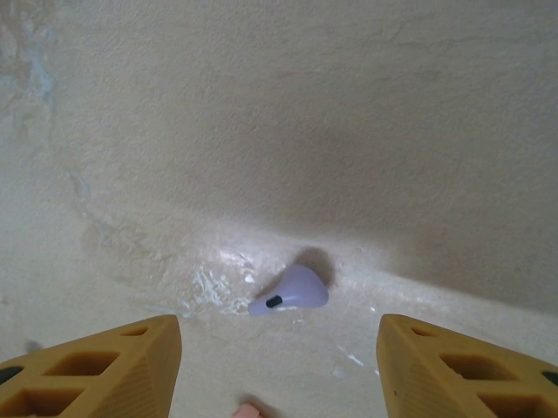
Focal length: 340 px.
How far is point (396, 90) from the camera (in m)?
0.094
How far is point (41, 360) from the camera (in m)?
0.068
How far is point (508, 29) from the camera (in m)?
0.082
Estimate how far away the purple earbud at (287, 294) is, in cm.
11.3
